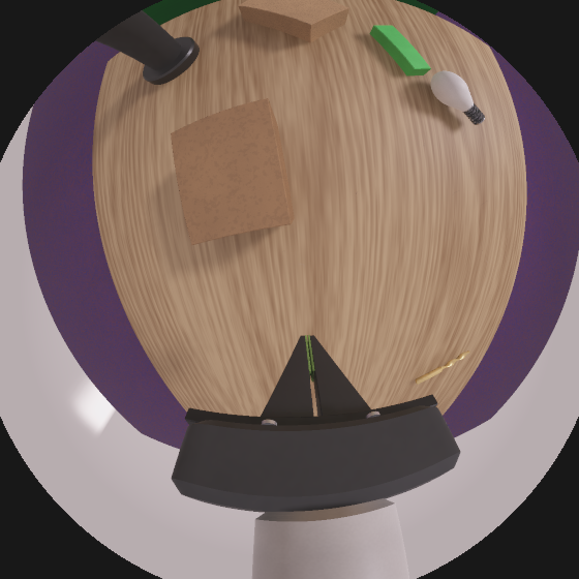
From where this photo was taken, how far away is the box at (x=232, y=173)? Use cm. The depth is 13.3 centimetres.
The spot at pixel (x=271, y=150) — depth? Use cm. About 12.4 centimetres.
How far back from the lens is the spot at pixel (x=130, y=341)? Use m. That's 1.367 metres.
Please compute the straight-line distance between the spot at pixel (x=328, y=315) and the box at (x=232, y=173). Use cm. Approximately 20.6 centimetres.
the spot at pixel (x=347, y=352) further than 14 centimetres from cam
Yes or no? yes
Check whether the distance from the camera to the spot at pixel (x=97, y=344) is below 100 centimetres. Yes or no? no
